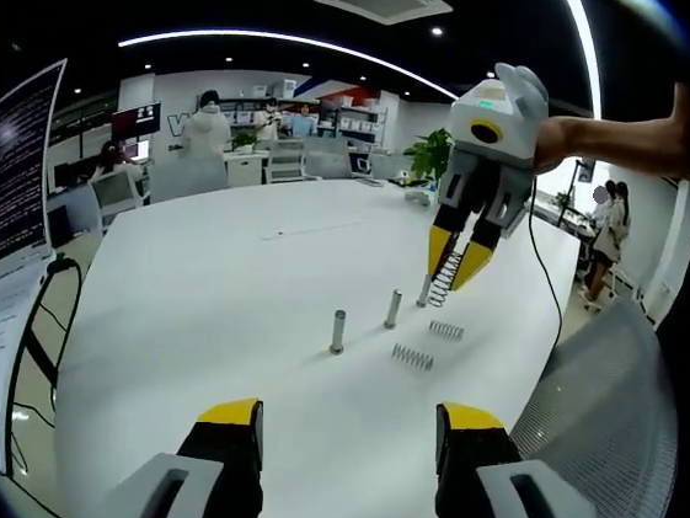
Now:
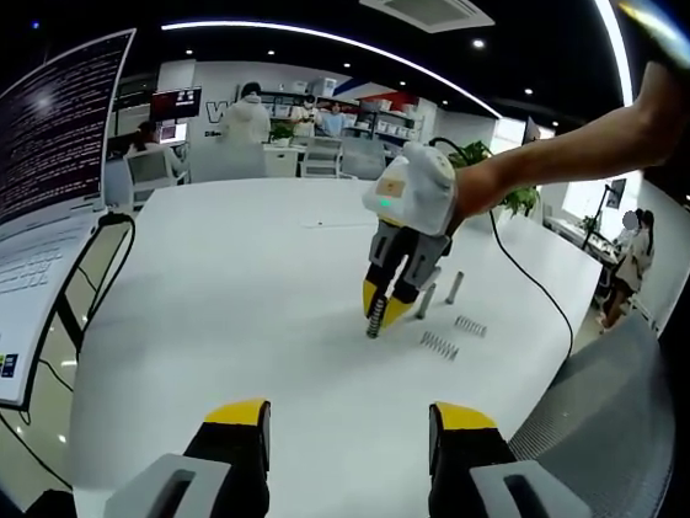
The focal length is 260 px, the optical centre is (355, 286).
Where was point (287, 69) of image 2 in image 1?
[246, 74]
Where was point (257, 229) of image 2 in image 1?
[217, 246]
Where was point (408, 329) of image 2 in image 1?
[379, 341]
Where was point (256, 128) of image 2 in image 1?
[216, 138]
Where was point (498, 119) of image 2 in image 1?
hidden
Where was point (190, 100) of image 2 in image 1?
[149, 116]
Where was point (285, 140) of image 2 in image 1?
[249, 147]
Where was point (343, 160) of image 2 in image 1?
[307, 161]
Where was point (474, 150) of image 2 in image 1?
[437, 138]
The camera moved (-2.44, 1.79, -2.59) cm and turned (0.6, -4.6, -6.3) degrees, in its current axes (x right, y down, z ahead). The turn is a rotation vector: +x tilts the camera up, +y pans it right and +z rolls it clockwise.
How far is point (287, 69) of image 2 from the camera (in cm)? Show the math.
In image 1: (246, 74)
Lens distortion: too large to triangulate
Depth by eye ≈ 408.8 cm
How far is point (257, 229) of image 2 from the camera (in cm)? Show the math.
In image 1: (217, 246)
Lens distortion: too large to triangulate
Depth by eye ≈ 55.2 cm
